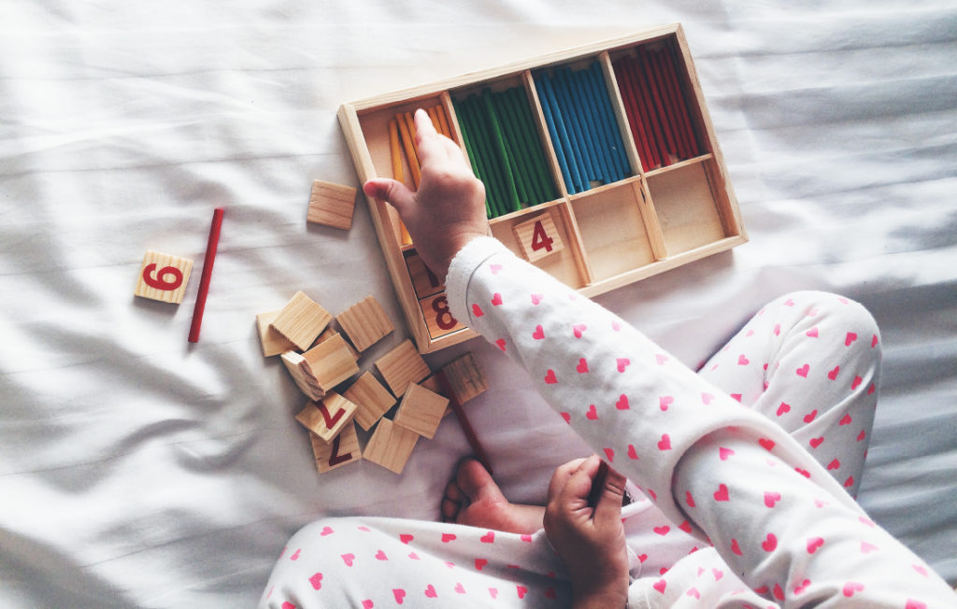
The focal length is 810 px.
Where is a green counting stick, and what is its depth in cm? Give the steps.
Position in the image: (501, 151)
Edges: (485, 89), (516, 210)
Span in pixels = sqrt((516 - 485)^2 + (210 - 89)^2) = 125 px
True span: about 7.8 cm
Depth = focal length * true span / span in pixels = 810 * 7.8 / 125 = 50.5 cm
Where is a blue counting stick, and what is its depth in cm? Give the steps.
Position in the image: (553, 132)
Edges: (536, 76), (572, 193)
Span in pixels = sqrt((572 - 536)^2 + (193 - 76)^2) = 122 px
True span: about 7.8 cm
Depth = focal length * true span / span in pixels = 810 * 7.8 / 122 = 51.8 cm
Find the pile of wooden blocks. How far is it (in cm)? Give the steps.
Position in the image: (360, 388)
Edges: (256, 317), (436, 428)
Span in pixels = sqrt((436 - 256)^2 + (428 - 317)^2) = 211 px
True span: about 13.4 cm
Depth = focal length * true span / span in pixels = 810 * 13.4 / 211 = 51.4 cm
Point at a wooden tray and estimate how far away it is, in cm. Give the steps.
Position in the image: (577, 219)
Edges: (370, 213), (718, 148)
Span in pixels = sqrt((718 - 370)^2 + (213 - 148)^2) = 354 px
True span: about 22.9 cm
Depth = focal length * true span / span in pixels = 810 * 22.9 / 354 = 52.4 cm
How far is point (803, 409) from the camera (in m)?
0.495
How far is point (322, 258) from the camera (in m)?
0.520
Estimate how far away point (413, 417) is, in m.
0.521
